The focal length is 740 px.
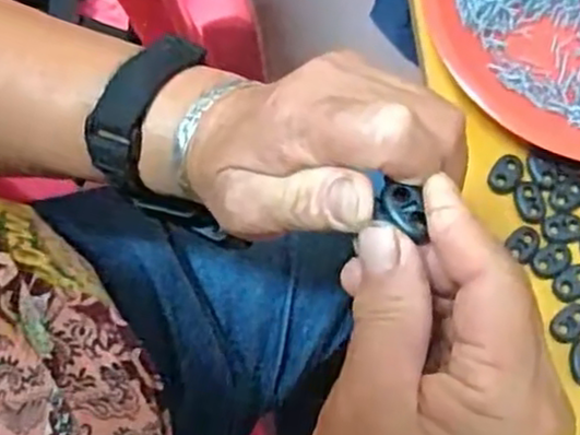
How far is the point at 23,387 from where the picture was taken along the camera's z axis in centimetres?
24.3

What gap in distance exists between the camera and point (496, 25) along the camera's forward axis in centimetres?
39.9

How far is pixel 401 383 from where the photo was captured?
206mm

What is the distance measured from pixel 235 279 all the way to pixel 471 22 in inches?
7.86

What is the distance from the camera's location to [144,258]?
1.451ft

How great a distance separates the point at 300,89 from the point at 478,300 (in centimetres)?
9.3

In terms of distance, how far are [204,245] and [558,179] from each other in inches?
8.01

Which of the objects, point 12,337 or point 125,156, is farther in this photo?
point 125,156

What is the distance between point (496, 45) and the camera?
398 millimetres

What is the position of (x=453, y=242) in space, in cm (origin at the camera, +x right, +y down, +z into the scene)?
(4.8, 0.7, 21.4)

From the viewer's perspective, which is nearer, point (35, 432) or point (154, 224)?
point (35, 432)

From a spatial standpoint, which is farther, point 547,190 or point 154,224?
point 154,224

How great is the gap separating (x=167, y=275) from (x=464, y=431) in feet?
0.923

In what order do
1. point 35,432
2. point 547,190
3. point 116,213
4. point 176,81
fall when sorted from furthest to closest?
point 116,213
point 547,190
point 176,81
point 35,432

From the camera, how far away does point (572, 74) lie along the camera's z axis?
390 millimetres

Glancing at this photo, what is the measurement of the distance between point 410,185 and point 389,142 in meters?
0.020

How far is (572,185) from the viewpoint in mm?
373

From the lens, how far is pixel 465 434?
0.190 metres

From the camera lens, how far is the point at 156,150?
309 millimetres

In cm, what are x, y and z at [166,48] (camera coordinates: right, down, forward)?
(-5.4, -7.4, 33.2)

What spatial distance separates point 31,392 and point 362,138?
134mm

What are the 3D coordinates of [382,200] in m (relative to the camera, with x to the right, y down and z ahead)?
(0.030, -0.005, 0.236)

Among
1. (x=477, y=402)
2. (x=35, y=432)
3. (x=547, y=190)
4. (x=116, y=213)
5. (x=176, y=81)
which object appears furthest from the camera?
(x=116, y=213)
